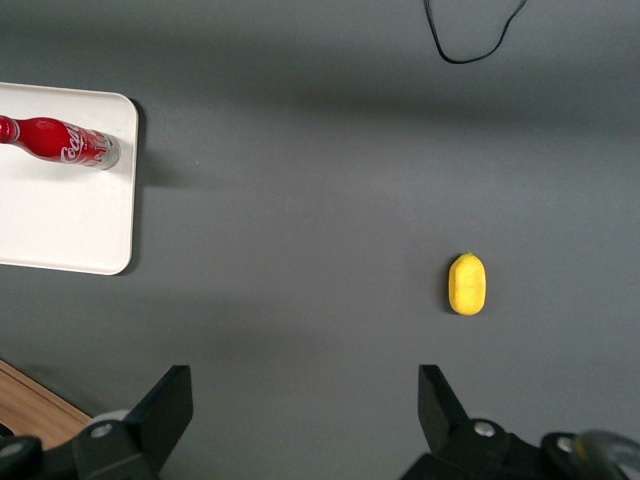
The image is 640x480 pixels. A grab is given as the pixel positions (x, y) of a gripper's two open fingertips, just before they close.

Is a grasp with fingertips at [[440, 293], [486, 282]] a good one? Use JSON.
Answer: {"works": true}

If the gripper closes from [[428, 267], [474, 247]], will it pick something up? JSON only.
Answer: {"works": false, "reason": "slips"}

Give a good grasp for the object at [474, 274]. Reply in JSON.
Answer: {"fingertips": [[434, 282], [492, 277]]}

